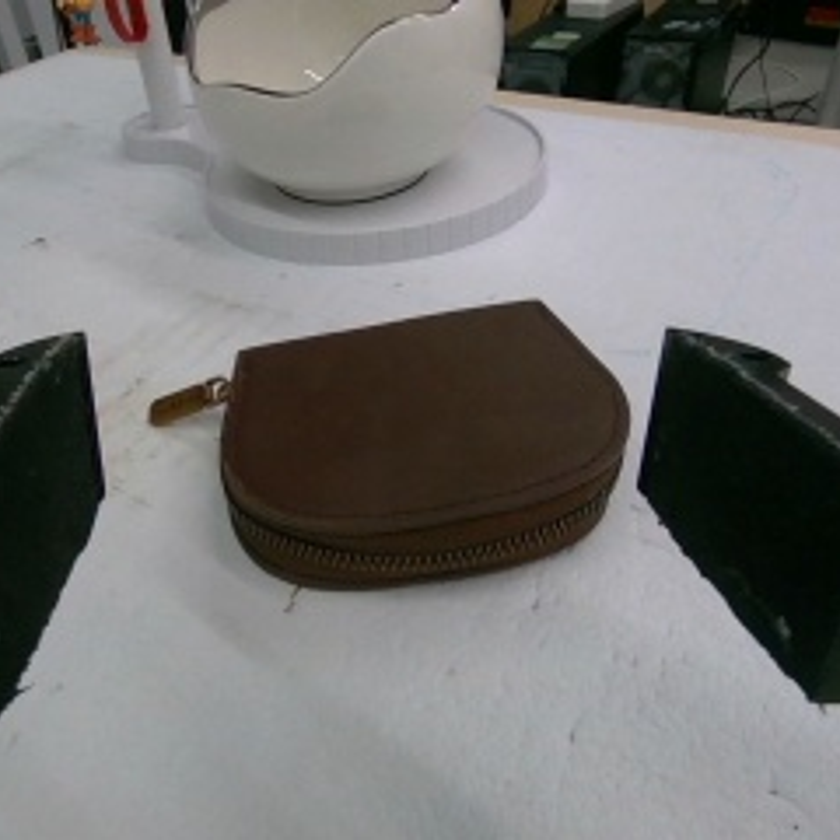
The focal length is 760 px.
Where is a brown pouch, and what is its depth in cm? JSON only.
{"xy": [428, 428], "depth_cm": 19.6}
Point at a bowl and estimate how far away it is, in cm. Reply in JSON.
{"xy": [344, 85], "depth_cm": 27.7}
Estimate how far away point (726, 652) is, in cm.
16.8
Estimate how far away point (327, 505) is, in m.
0.181
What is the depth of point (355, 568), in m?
0.184
